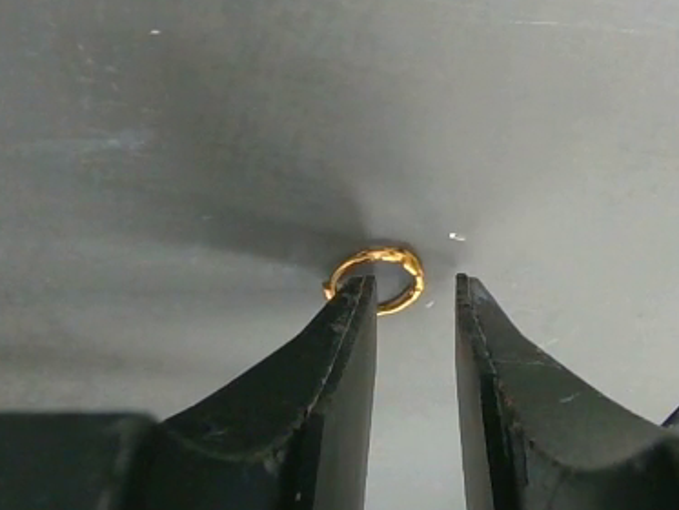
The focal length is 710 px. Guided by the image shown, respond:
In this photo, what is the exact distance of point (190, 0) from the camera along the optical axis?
107 millimetres

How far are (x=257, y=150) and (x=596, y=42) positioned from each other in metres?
0.063

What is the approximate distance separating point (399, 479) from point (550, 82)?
0.462 ft

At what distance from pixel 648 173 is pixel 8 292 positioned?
13.2 cm

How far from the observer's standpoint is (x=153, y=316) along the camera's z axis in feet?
0.509

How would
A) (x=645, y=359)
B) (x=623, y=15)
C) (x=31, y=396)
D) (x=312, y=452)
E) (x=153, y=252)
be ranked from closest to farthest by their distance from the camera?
1. (x=312, y=452)
2. (x=623, y=15)
3. (x=153, y=252)
4. (x=31, y=396)
5. (x=645, y=359)

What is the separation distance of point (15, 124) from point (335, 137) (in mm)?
52

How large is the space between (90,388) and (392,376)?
7.1 cm

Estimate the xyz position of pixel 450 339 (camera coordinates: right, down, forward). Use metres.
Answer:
(0.027, 0.021, 0.175)

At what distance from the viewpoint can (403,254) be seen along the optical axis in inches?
5.89

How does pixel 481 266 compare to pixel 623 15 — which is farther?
pixel 481 266

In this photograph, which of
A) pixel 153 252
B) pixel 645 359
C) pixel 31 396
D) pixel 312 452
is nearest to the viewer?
pixel 312 452

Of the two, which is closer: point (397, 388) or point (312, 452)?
point (312, 452)

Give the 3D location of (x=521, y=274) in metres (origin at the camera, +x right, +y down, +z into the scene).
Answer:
(0.042, 0.004, 0.161)

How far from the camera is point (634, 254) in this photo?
0.162 metres

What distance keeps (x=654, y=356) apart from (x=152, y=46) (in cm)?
15.6

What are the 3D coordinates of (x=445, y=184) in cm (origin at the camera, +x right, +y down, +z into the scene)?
(2.1, -1.4, 13.9)

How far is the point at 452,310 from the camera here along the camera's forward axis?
16.7 centimetres

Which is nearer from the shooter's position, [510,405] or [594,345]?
[510,405]

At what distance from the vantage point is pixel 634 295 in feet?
0.569

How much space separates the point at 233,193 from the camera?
0.440 ft

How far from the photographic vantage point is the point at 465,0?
111 mm

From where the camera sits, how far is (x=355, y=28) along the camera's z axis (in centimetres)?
11.3
